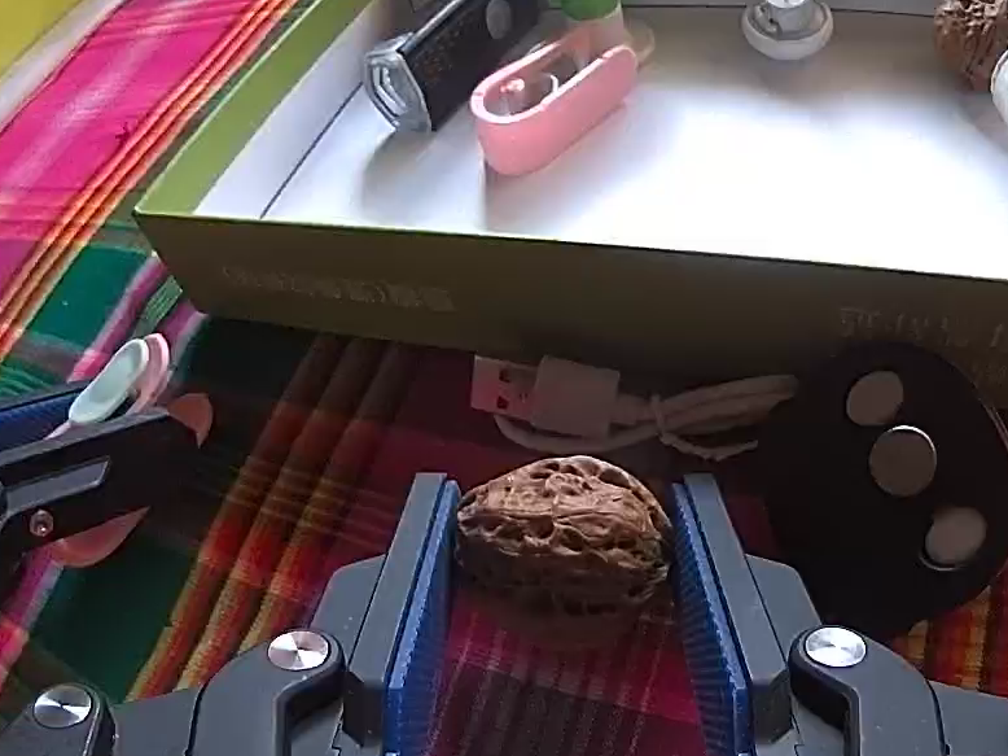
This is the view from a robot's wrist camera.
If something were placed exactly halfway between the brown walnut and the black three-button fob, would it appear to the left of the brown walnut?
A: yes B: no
B
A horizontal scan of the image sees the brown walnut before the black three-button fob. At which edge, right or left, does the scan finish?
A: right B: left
A
